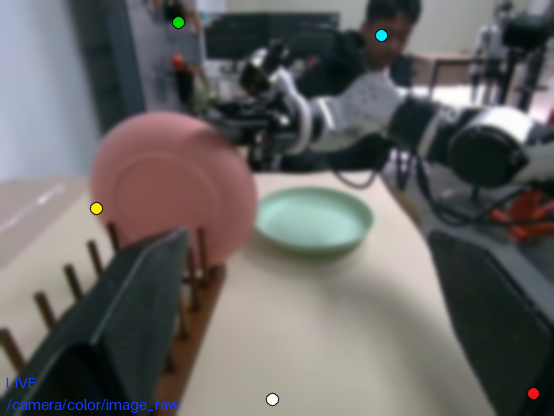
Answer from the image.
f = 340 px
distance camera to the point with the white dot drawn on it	286 millimetres
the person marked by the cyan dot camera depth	990 millimetres
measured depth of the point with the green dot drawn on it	1261 millimetres
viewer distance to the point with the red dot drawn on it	61 millimetres
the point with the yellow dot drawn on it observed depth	368 millimetres
